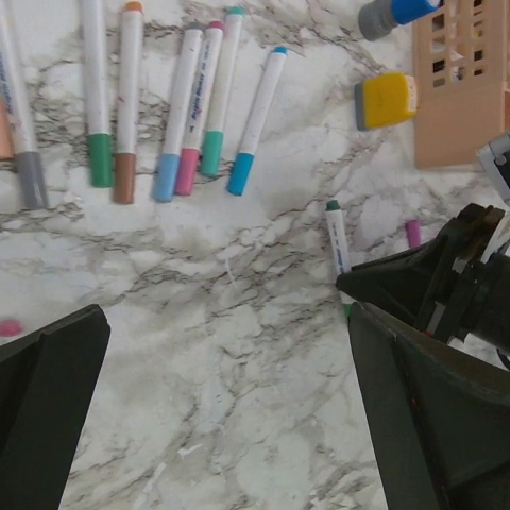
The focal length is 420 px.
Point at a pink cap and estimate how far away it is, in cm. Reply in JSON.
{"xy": [190, 154], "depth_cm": 27.9}
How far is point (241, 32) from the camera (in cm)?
30.0
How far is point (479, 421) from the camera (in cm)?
6.9
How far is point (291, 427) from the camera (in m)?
0.363
